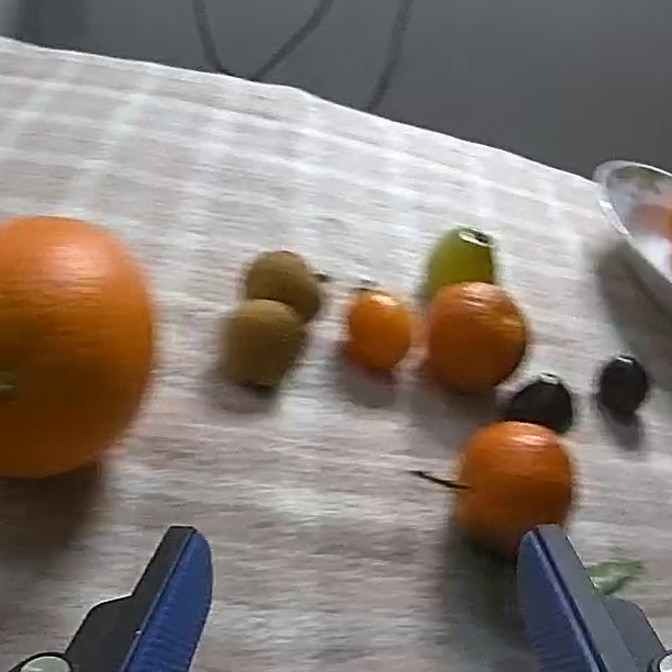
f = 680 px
For a robot that picked up the dark fruit near column 542, row 401, which way would it carry it to reach the big orange near column 36, row 351, left or right in the frame? -> left
in this photo, which way does the green fruit near column 463, row 257 have to slide to end up at the kiwi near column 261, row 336: right or left? -> left
Compared with the green fruit near column 463, row 257, is the big orange near column 36, row 351 closer to the camera or farther from it? -> closer
Assess: is the kiwi too wide for a finger spread of 1.2 centimetres? Yes or no? -> yes
i need to know: does the big orange near column 36, row 351 go farther from the camera or closer to the camera when it's moved to the dark fruit near column 542, row 401? -> farther
With the dark fruit near column 542, row 401 as the reference, is the green fruit near column 463, row 257 down or up on screen? -> up
